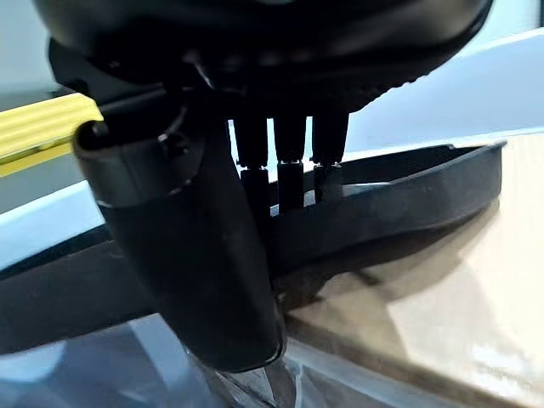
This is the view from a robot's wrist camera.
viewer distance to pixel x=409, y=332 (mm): 99
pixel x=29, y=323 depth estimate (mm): 85
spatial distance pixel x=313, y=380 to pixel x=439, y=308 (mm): 63
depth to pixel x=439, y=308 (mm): 104
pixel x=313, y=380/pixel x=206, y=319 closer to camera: pixel x=206, y=319
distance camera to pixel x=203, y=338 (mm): 78
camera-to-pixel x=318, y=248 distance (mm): 91
